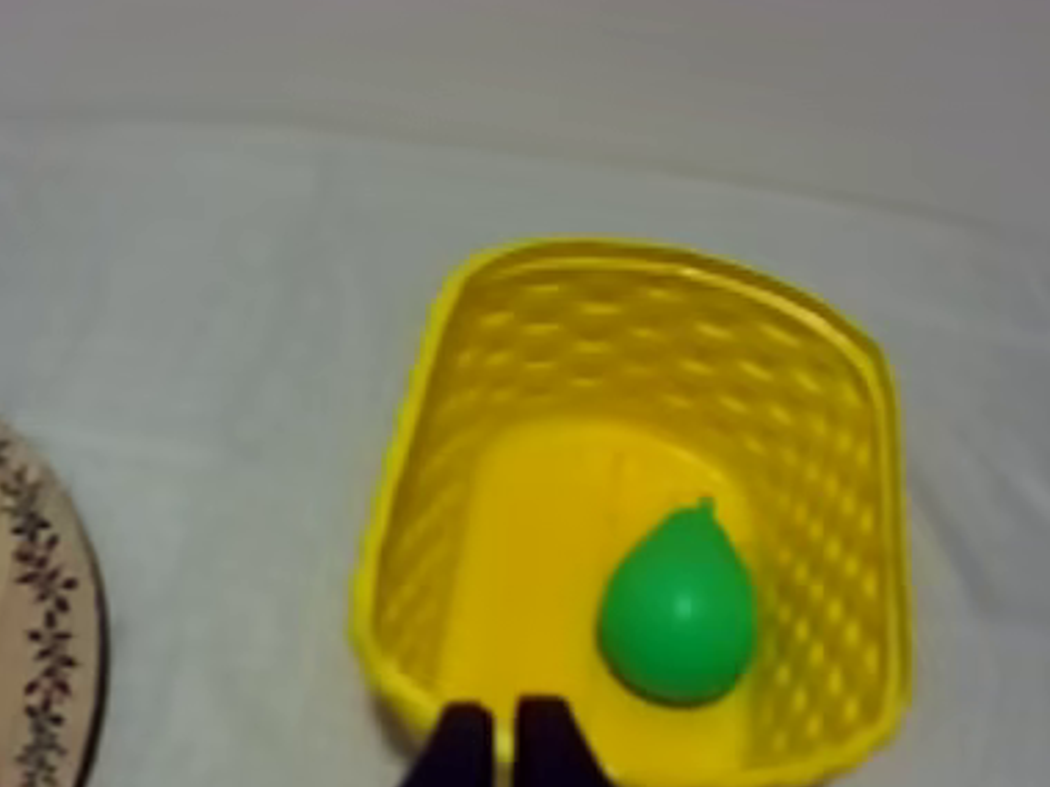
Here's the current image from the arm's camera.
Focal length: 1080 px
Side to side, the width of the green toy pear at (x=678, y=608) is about 6 cm.
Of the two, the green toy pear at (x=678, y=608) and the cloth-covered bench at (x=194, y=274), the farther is the cloth-covered bench.
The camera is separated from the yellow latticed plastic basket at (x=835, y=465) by 42 cm.
